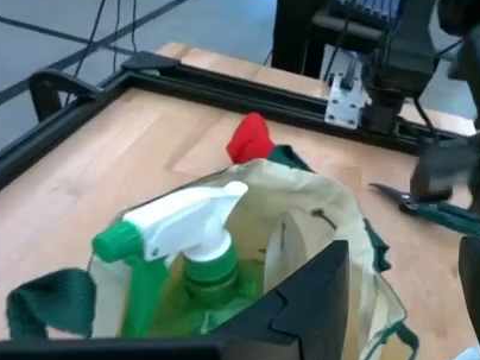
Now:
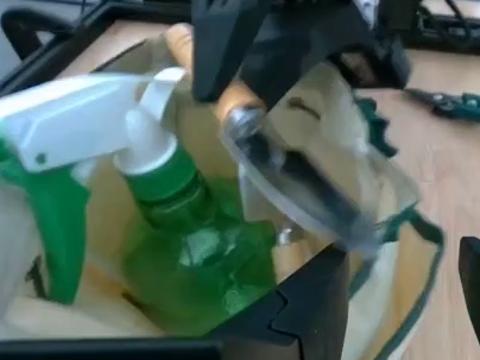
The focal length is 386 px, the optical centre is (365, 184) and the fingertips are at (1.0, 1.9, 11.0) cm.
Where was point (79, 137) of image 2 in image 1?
[178, 236]
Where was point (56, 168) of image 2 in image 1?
[159, 258]
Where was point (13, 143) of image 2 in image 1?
[145, 242]
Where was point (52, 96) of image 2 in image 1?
[174, 210]
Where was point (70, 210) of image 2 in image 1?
[154, 288]
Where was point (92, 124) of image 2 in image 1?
[187, 227]
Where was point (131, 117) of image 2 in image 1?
[208, 221]
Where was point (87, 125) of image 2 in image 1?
[184, 228]
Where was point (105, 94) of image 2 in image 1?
[201, 207]
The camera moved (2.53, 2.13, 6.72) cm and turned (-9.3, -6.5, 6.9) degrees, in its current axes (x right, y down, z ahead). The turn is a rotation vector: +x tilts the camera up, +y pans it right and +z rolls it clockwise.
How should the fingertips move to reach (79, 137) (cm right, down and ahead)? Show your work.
Match in image 1: (178, 236)
Lens distortion: small
Corrected for the turn = (178, 236) rotated by (9.3, 6.5, -6.9) degrees = (235, 190)
Shift in x = 235 − 79 = 156 px
Pixels from centre = 235 − 365 = -130 px
Depth = (focal length × move right − pixels from centre × move ahead) / shift = (386 × 2.53 − (-130) × 6.72) / 156 = (976.58 − (-873.6)) / 156 = 1850.18 / 156 = 11.9 cm
Right of the camera ≈ -9.0 cm
Down from the camera ≈ -1.5 cm
From the fingertips = (right, down, depth) − fingertips = (-9.0, -1.5, 11.9) − (1.0, 1.9, 11.0) = (-10.0, -3.4, 0.9) cm
Between the fingers? no
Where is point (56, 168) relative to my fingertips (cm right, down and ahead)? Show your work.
Match in image 1: (159, 258)
Lens distortion: small
Corrected for the turn = (159, 258) rotated by (9.3, 6.5, -6.9) degrees = (222, 212)
Shift in x = 222 − 56 = 166 px
Pixels from centre = 222 − 365 = -143 px
Depth = (focal length × move right − pixels from centre × move ahead) / shift = (386 × 2.53 − (-143) × 6.72) / 166 = (976.58 − (-960.96)) / 166 = 1937.54 / 166 = 11.7 cm
Right of the camera = (x − centre x) × depth / focal length = (56 − 365) × 11.7 / 386 = -9.4 cm
Down from the camera = (y − centre y) × depth / focal length = (168 − 184) × 11.7 / 386 = -0.5 cm
From the fingertips = (right, down, depth) − fingertips = (-9.4, -0.5, 11.7) − (1.0, 1.9, 11.0) = (-10.4, -2.4, 0.7) cm
Between the fingers? no
